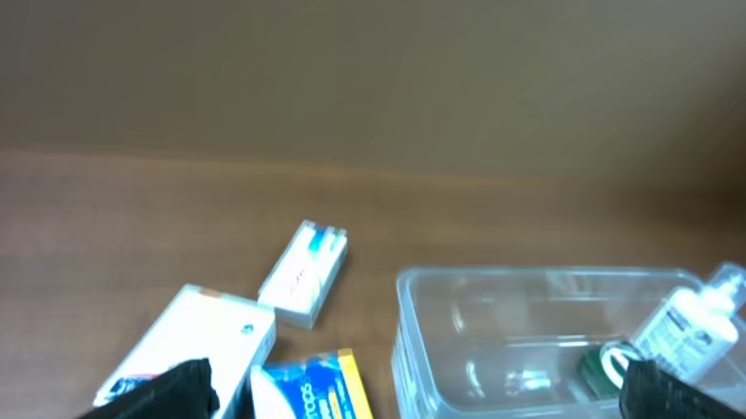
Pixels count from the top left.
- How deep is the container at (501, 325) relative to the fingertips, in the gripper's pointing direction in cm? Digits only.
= 26.6
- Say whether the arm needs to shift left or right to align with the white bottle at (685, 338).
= right
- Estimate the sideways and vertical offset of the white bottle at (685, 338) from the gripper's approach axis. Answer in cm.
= right: 23.7, then down: 18.1
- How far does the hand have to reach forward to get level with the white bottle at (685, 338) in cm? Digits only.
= 22.5
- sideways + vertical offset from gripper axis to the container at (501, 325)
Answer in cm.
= right: 8.1, then down: 19.9
